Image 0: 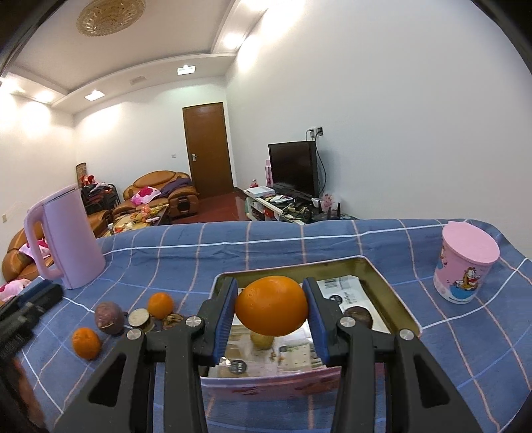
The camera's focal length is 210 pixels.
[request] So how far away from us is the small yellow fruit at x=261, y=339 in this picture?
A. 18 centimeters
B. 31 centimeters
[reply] A
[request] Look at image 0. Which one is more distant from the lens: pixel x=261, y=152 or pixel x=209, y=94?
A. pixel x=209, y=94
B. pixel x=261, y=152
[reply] A
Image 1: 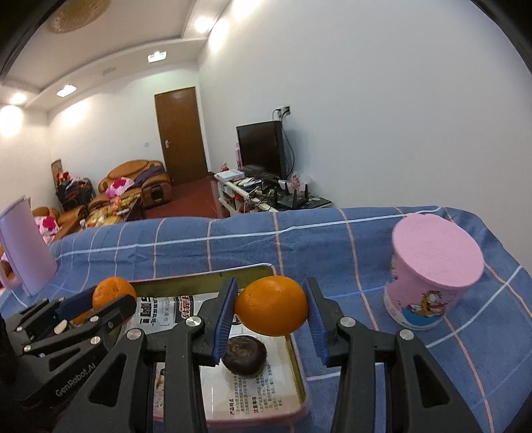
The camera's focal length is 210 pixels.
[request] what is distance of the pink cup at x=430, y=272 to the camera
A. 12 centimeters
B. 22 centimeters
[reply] A
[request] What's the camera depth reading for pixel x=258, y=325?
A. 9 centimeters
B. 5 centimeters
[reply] A
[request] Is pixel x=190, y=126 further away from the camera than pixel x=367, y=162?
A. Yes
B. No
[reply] A
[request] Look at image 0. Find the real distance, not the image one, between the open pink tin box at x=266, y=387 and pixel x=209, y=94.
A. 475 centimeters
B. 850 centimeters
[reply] A
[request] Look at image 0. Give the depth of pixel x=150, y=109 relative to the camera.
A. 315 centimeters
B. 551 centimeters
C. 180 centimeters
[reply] A
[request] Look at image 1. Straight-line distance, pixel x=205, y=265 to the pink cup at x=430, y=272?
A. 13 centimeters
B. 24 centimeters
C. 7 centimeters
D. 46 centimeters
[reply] B
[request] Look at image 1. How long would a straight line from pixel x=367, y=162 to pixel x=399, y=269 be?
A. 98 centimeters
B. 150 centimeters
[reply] A
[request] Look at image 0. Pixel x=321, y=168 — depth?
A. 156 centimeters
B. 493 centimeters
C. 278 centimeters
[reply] A
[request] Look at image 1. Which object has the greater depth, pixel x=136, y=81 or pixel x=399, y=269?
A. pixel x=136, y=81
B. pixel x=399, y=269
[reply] A
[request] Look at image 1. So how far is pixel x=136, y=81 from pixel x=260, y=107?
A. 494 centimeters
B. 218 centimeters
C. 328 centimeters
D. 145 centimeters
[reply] C
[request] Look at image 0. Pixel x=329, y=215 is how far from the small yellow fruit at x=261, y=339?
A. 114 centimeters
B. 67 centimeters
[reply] A
